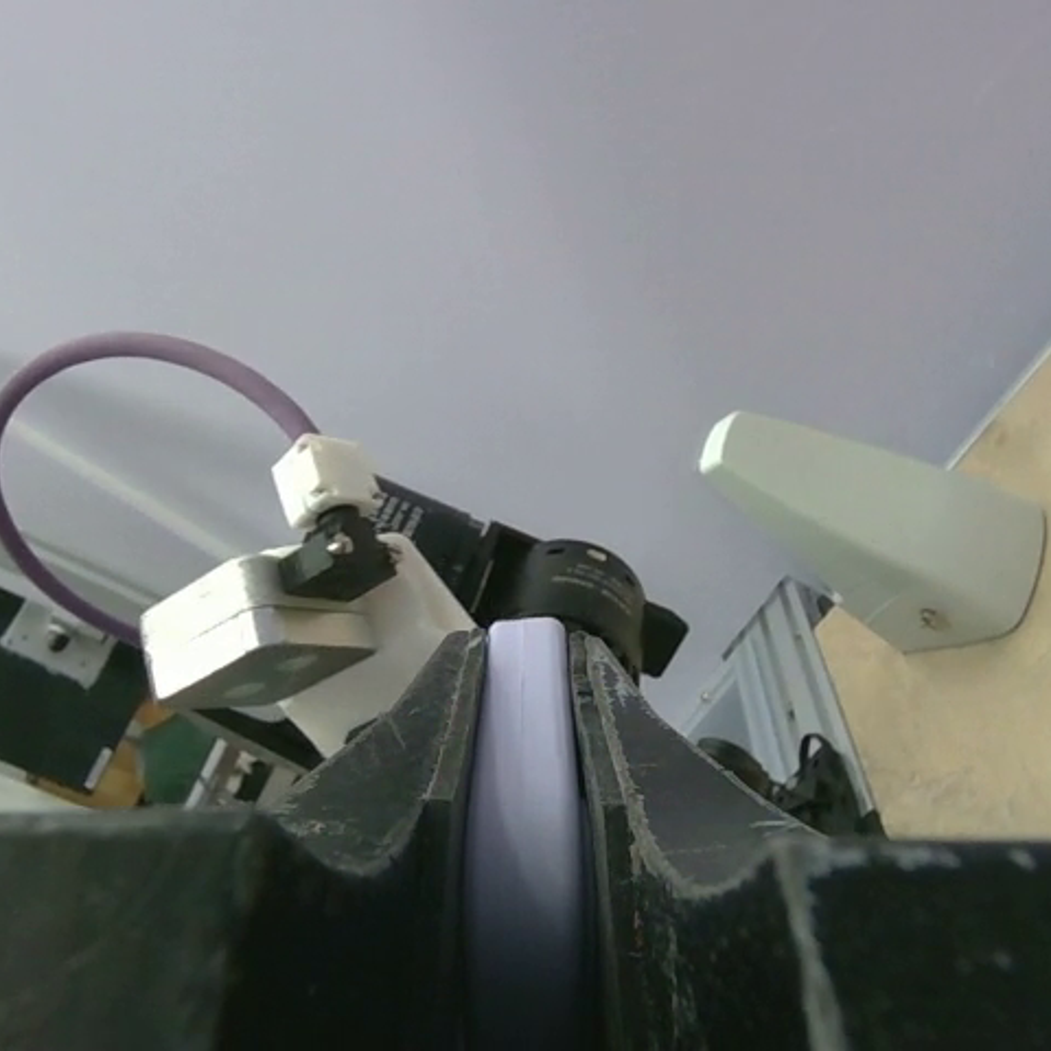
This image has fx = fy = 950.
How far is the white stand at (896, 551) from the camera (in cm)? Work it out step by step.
Physical span ≈ 18.0 cm
Opposite edges: (733, 502), (1031, 592)
Span in pixels = √((1031 - 733)² + (592 - 502)²) = 311 px
Depth = focal length × physical span / span in pixels = 950 × 18.0 / 311 = 55.0 cm
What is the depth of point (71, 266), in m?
0.812
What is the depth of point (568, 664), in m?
0.120
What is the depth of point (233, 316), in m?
0.802
